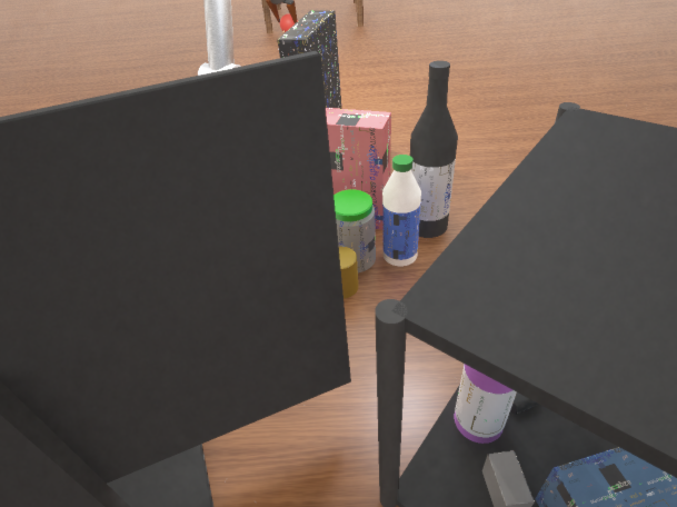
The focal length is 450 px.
Quick one: depth of the jar at (356, 226)? Use millimeters. A rough figure will do. Reply in plain English.
Answer:
The camera is separated from the jar at (356, 226) by 693 millimeters.
Order pixel (501, 172) and pixel (334, 477) by distance to the camera: which is closest? Reply in plain English.
Answer:
In the depth comparison of pixel (501, 172) and pixel (334, 477), the closer one is pixel (334, 477).
Distance, the bottle at (400, 214) to the jar at (356, 226)? Use millimeters. A rough figure will do. Reply in plain English.
Answer:
Straight-line distance, the bottle at (400, 214) to the jar at (356, 226): 73 millimeters.
How much distance lies between pixel (589, 130) and the block at (507, 484), point to point? Use millimeters. A rough figure will do. Reply in plain English.
Answer:
Taking depth into account, pixel (589, 130) and the block at (507, 484) are 361 millimeters apart.
Quick sanity check: the block at (507, 484) more than 300 millimeters out from the camera? Write 1 for yes and 0 for no.
Answer:
1
Is the bottle at (400, 214) nearer to the camera than pixel (186, 410), or the other way round? Reply in plain English.
Answer:
From the camera's viewpoint, the closer of pixel (186, 410) and the bottle at (400, 214) is pixel (186, 410).
